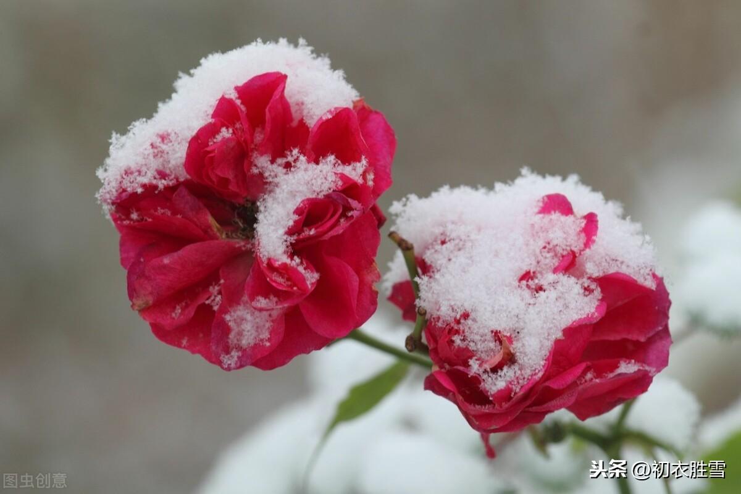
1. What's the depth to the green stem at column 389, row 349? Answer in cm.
roughly 22.3 centimeters
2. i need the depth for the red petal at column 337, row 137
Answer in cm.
roughly 19.2 centimeters
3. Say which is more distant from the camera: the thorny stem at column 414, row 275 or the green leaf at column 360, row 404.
the green leaf
